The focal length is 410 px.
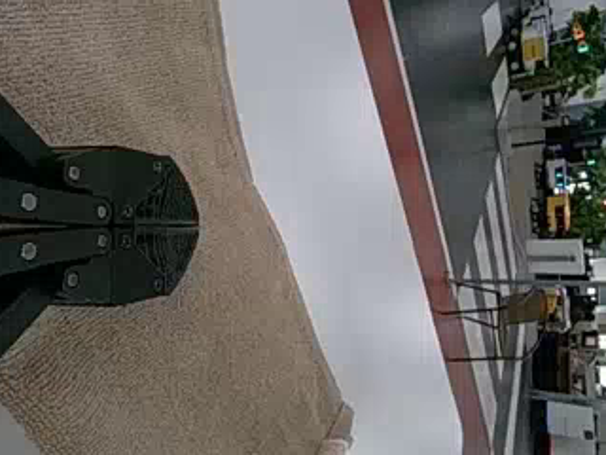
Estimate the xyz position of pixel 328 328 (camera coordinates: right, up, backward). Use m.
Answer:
(0.024, -0.094, -0.380)

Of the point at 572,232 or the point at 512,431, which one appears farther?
the point at 572,232

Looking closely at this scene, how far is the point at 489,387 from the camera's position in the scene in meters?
4.572

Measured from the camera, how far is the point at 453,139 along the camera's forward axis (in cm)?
391.4

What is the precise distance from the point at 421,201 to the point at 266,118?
9.396 feet

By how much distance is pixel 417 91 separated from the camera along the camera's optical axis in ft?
10.147

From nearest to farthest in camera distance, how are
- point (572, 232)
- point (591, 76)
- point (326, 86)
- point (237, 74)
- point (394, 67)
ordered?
point (237, 74) < point (326, 86) < point (394, 67) < point (591, 76) < point (572, 232)

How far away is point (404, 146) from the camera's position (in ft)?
9.175

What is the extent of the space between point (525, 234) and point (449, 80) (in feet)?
15.769

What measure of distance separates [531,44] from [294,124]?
28.779 feet

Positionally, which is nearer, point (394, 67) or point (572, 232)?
point (394, 67)

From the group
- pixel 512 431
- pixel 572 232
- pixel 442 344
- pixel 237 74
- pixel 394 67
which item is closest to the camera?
pixel 237 74

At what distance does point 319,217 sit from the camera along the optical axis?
0.375 m

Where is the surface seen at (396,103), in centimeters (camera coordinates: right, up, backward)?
(63.7, 84.0, -272.8)

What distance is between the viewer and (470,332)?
3.969m

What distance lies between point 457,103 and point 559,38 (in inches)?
242.79

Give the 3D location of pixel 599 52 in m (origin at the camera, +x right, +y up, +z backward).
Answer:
(5.724, 3.394, -7.408)

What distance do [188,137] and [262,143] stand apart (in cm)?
7.3

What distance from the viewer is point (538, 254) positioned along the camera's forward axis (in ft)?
22.179

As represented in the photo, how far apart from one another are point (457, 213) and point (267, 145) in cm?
386.7

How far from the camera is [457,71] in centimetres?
422.4

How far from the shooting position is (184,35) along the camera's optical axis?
25.2 cm

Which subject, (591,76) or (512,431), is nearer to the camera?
(512,431)
